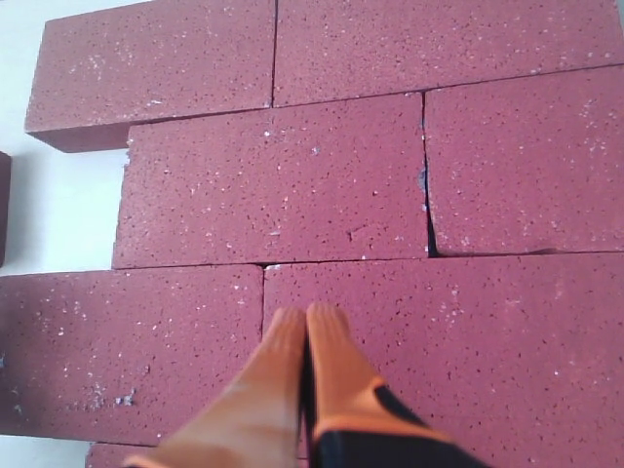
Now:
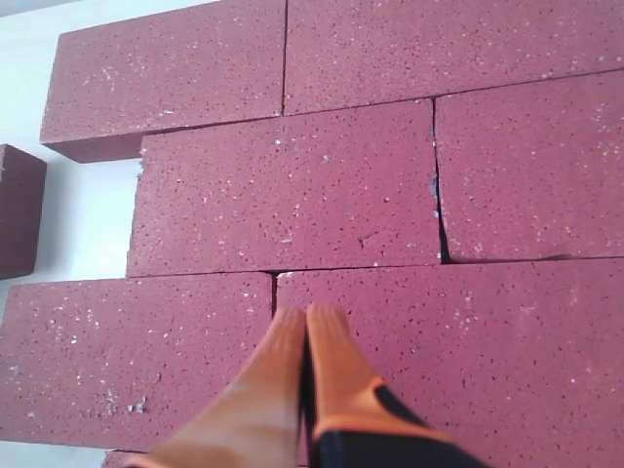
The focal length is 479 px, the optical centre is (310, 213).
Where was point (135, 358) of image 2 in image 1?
[123, 350]
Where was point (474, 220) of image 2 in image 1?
[461, 214]
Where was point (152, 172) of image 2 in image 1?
[139, 162]
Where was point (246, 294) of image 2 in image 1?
[236, 287]
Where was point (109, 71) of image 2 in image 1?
[96, 60]
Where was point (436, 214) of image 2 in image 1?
[424, 207]
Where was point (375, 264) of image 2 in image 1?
[363, 257]
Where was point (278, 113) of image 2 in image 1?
[267, 105]
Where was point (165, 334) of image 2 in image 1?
[154, 327]
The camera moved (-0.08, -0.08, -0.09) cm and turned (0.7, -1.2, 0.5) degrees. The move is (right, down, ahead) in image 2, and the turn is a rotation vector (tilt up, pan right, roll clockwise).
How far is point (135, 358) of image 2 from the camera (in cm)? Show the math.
In image 1: (123, 350)
Lens distortion: small
With the camera's turn undone = (123, 350) rotated by (-0.7, 1.2, -0.5) degrees = (135, 357)
Shift in y = 357 - 358 = -1 px, too small to triangulate
Depth by eye ≈ 35.3 cm
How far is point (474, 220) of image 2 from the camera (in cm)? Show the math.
In image 1: (461, 214)
Lens distortion: small
With the camera's turn undone = (461, 214) rotated by (-0.7, 1.2, -0.5) degrees = (472, 219)
Shift in x = 472 - 474 = -2 px, too small to triangulate
Depth by eye ≈ 30.6 cm
